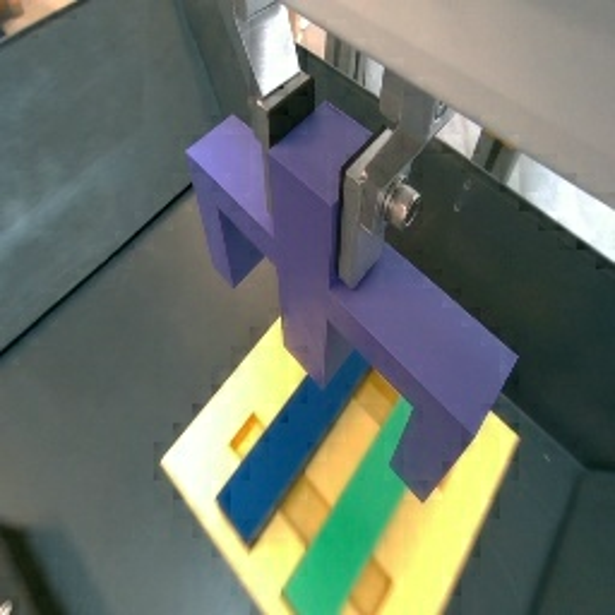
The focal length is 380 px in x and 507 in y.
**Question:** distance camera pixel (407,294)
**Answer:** Close to 15.0 centimeters.

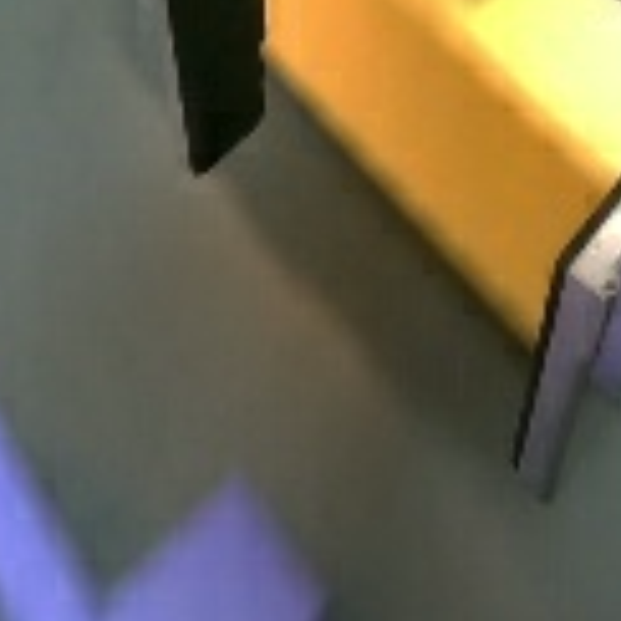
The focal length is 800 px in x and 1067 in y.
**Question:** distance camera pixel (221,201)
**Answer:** Close to 24.8 centimeters.

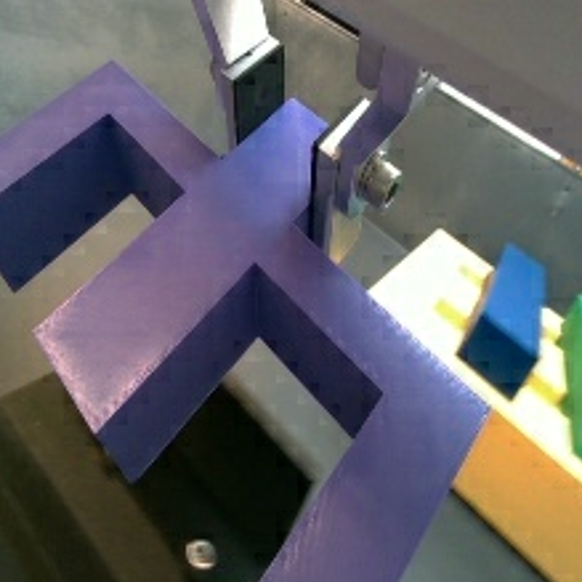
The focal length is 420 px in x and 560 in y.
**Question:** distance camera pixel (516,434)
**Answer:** Close to 24.0 centimeters.

